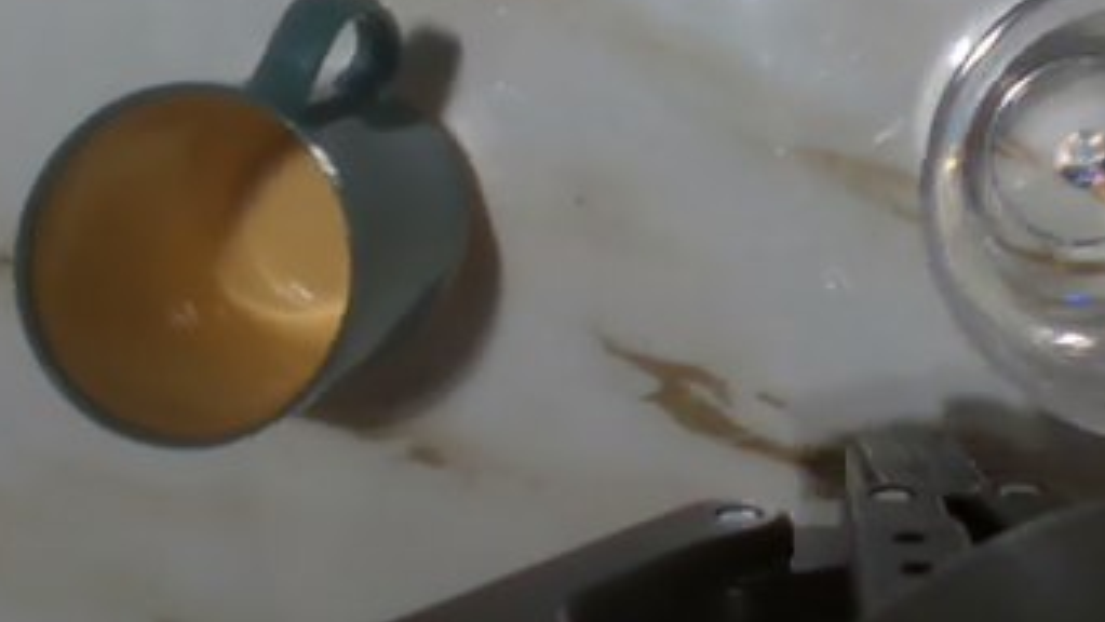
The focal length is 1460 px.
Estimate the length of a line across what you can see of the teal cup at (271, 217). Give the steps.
True size ≈ 12.0 cm
Opposite edges: (36, 355), (433, 124)
Size in pixels = √((433 − 36)² + (355 − 124)²) = 459 px
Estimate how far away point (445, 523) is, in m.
0.438
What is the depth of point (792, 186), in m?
0.418
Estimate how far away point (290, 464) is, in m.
0.444
